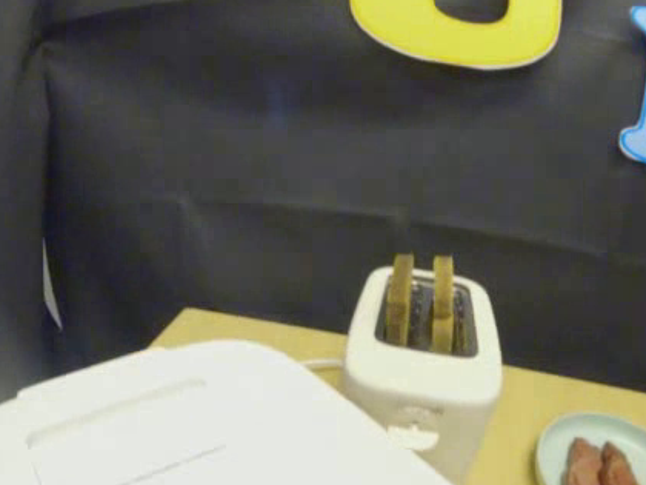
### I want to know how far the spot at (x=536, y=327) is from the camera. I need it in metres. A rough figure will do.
About 0.73m.

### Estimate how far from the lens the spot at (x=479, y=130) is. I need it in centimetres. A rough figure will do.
About 67cm.

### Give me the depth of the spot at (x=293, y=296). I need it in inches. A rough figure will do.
About 32in.

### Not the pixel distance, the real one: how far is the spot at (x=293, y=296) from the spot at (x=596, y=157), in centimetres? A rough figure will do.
About 54cm.

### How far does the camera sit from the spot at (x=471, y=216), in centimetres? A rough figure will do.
About 71cm.

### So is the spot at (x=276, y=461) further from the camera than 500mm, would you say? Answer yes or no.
No.

